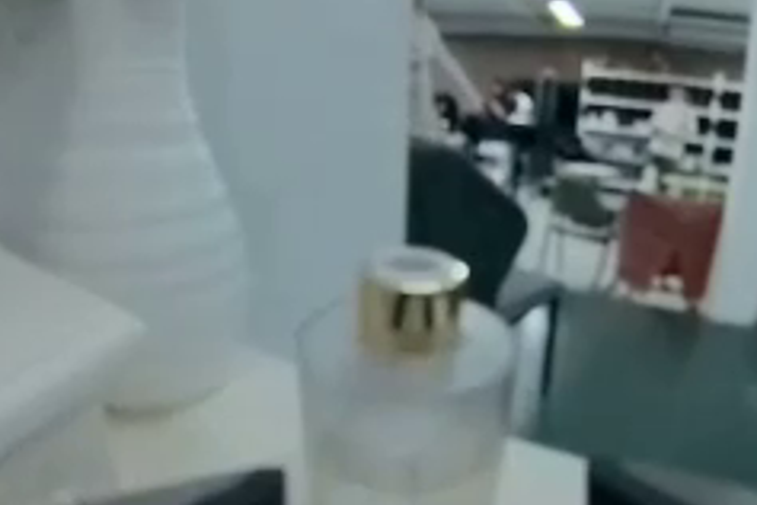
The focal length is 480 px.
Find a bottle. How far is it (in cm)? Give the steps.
Pixel: (404, 365)
Edges: (303, 412), (505, 415)
Size in pixels = sqrt((505 - 303)^2 + (415 - 412)^2) = 202 px
True size ≈ 5.3 cm
Depth = focal length * true size / size in pixels = 480 * 5.3 / 202 = 12.6 cm
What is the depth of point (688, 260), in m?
2.322
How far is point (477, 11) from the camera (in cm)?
423.9
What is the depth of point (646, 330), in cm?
215.1
